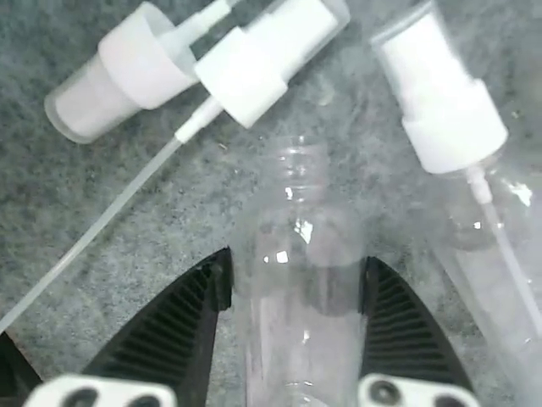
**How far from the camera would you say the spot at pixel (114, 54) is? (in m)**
about 0.101 meters

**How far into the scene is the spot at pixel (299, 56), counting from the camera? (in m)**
about 0.112 meters

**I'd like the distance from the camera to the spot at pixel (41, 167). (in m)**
about 0.135 meters

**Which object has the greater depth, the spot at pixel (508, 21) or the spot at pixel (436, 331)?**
the spot at pixel (508, 21)

